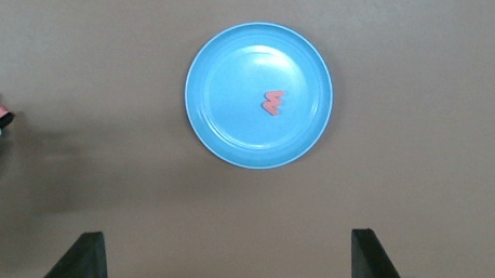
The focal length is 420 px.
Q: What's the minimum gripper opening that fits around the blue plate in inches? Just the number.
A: 7.8
